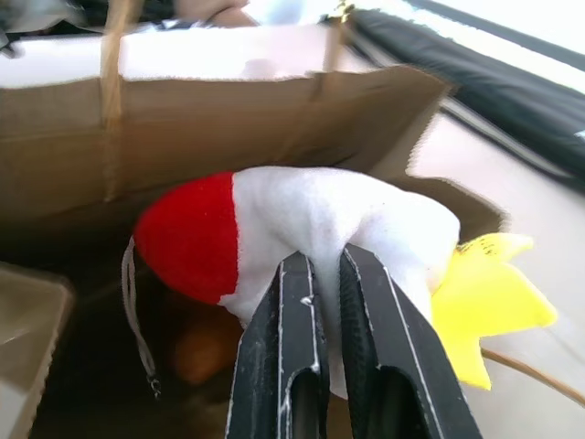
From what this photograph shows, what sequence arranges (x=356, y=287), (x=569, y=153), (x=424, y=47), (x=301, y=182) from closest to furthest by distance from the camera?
(x=356, y=287) → (x=301, y=182) → (x=569, y=153) → (x=424, y=47)

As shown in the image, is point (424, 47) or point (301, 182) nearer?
point (301, 182)

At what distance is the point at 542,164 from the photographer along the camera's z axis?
1.434 feet

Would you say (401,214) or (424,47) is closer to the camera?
(401,214)

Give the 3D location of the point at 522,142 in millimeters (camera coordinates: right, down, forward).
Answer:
(308, -103, 466)

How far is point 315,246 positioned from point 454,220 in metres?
0.060

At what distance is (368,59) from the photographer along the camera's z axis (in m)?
0.621

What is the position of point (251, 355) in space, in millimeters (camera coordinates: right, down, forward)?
(-6, 23, 63)

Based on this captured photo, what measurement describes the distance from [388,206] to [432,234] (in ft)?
0.059

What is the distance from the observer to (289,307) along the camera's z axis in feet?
0.224

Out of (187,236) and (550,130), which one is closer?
(187,236)

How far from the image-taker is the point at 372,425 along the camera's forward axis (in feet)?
0.204

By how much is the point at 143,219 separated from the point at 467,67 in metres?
0.580

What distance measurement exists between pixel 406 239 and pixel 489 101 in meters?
0.502

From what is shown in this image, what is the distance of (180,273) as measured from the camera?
0.410ft

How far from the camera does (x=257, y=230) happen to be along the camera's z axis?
111mm

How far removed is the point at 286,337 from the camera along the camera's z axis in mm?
63

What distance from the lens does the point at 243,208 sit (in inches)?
4.60

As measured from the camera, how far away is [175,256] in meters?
0.124

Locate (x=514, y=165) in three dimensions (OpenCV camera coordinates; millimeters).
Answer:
(276, -67, 433)

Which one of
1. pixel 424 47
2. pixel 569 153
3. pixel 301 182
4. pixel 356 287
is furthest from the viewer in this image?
pixel 424 47

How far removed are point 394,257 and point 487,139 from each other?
460 millimetres

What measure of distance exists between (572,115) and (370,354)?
535 mm
